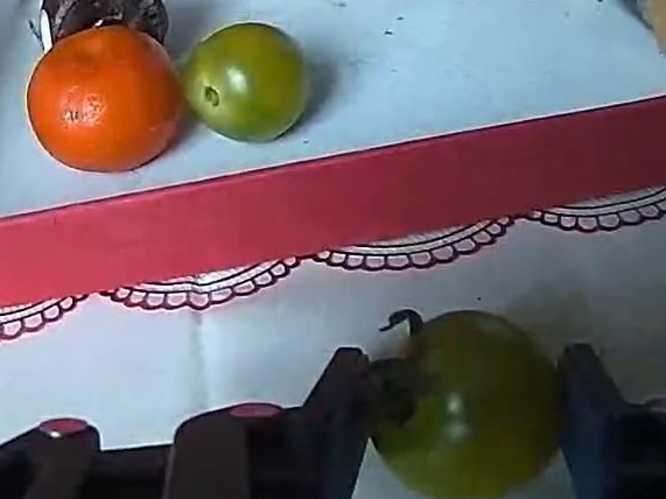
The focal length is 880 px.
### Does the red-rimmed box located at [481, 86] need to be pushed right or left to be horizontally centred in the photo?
left

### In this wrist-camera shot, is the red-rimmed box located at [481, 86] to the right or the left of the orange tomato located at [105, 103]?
right

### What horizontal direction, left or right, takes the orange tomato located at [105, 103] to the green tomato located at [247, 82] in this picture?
right

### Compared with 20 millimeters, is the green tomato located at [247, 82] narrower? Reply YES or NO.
NO

